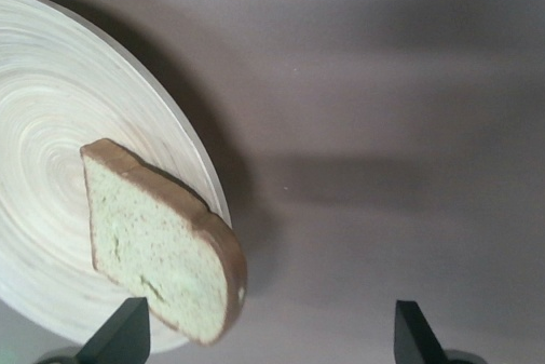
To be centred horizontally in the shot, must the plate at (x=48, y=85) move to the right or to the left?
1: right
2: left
1: right
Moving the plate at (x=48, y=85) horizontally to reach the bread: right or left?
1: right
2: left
1: right
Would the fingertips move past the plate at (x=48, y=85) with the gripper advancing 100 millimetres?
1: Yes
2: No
2: No
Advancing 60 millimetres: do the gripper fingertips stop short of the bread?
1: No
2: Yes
2: Yes
